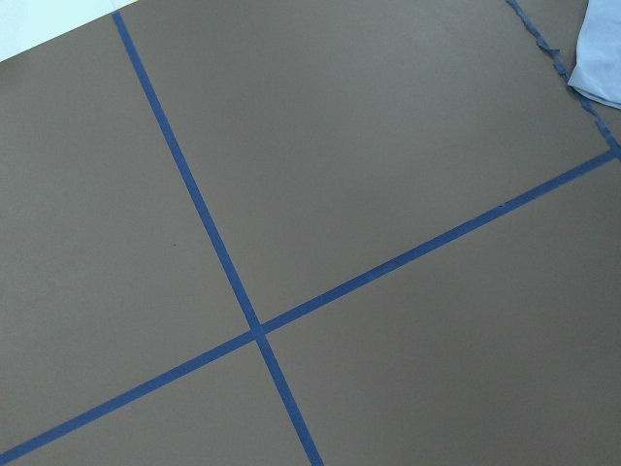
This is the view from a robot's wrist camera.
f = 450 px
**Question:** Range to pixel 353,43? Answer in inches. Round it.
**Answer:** 20 inches from the camera.

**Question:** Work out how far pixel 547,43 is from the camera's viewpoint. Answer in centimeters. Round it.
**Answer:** 49 centimeters from the camera.

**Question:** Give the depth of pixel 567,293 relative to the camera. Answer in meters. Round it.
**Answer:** Its depth is about 0.42 meters.

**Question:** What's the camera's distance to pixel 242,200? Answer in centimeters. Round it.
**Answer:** About 46 centimeters.

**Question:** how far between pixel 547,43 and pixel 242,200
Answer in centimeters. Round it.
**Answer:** Just about 37 centimeters.

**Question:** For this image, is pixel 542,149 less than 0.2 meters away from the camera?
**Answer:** Nope

